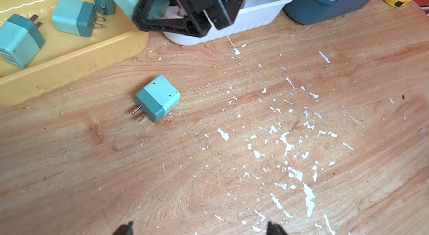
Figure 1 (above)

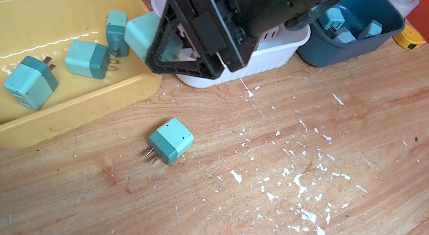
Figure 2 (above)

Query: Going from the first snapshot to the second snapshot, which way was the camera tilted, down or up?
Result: Up.
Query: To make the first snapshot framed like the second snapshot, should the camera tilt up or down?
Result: Up.
